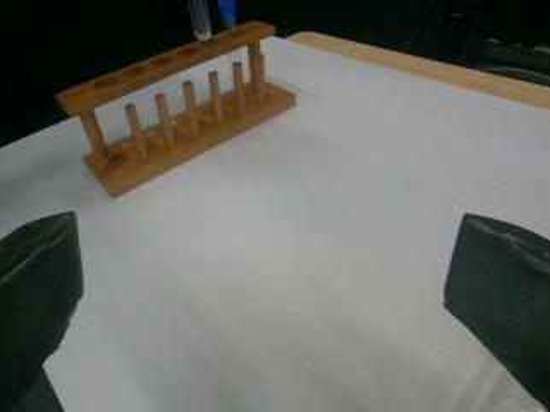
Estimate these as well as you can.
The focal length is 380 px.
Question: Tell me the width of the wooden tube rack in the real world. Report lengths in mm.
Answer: around 103 millimetres

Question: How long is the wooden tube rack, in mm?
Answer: around 207 millimetres

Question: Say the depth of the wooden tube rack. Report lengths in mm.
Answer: around 368 millimetres

